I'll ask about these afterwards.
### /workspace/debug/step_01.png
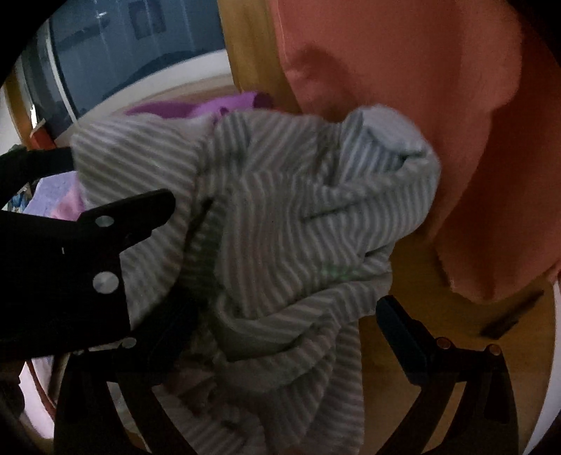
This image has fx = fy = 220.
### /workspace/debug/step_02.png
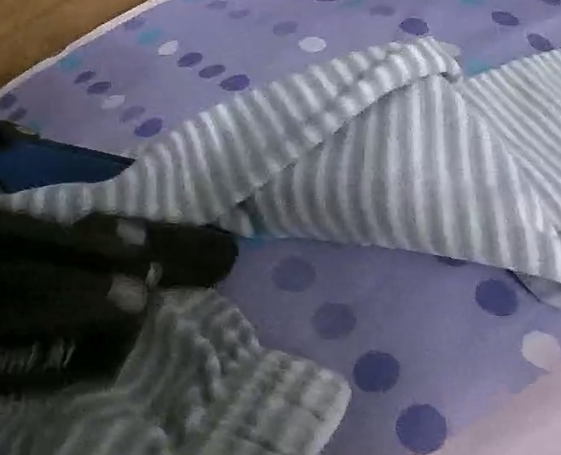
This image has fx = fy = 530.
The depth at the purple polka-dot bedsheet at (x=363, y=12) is 219mm.
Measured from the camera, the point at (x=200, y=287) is 134mm away.
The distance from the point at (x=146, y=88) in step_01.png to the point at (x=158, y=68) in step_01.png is 47mm.
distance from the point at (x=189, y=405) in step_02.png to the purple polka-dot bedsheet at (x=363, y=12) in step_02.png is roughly 184mm
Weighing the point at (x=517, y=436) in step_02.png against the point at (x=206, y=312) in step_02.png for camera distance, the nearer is the point at (x=517, y=436) in step_02.png.
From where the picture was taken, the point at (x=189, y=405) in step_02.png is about 110mm away.
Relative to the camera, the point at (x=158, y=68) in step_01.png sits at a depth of 226mm.
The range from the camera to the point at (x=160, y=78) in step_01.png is 242mm.
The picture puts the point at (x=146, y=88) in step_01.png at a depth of 253mm.
